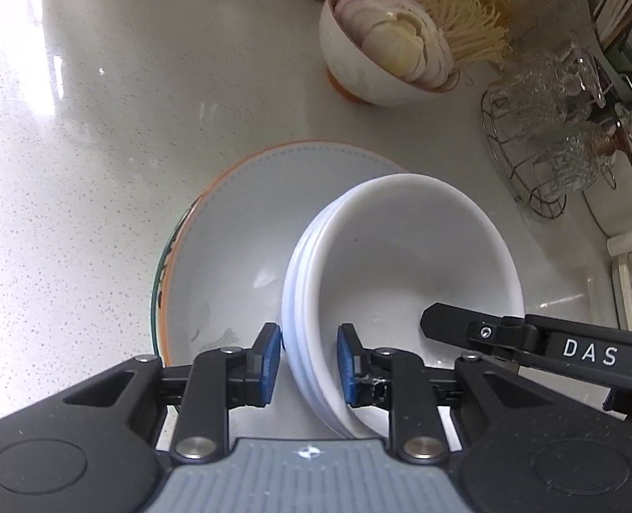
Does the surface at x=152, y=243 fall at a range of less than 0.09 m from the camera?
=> no
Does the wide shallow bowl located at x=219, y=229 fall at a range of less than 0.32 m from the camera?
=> yes
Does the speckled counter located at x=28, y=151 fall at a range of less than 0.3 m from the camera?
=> yes
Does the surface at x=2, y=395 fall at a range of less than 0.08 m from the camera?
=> no
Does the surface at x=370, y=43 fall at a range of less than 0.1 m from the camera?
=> no
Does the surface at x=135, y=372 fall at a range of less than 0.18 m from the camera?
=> yes
